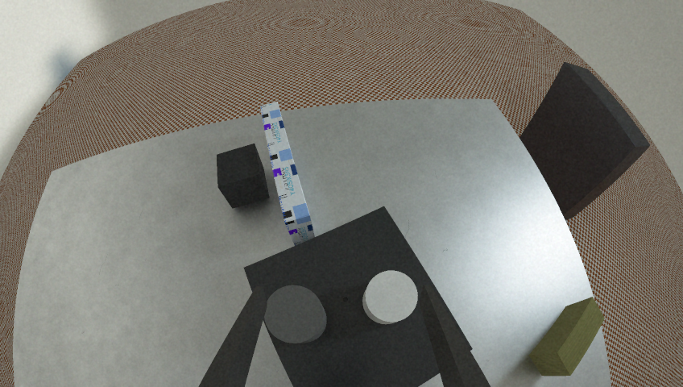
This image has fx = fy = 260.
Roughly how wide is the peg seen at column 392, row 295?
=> 1.6 in
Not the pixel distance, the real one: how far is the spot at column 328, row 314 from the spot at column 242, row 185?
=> 5.9 in
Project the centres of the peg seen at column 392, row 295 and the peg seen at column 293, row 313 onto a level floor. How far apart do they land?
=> 2.8 in
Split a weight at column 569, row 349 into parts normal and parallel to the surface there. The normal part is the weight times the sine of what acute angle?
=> 90°
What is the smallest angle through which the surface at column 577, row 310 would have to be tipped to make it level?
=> 90°
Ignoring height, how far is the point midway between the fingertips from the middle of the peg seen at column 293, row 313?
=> 1.3 in
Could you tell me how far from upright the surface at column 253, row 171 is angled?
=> 89°
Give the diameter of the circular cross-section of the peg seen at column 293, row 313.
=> 1.6 in
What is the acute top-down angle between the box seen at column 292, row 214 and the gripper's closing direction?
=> 72°
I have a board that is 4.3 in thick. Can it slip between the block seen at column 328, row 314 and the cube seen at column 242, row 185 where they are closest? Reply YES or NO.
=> NO
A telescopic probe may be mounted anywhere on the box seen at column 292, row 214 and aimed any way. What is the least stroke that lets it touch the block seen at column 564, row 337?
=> 10.4 in
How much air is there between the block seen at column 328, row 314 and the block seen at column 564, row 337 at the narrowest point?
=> 3.4 in
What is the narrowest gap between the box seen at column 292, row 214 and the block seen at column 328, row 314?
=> 0.2 in
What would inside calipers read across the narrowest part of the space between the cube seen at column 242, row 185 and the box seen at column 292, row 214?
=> 0.6 in
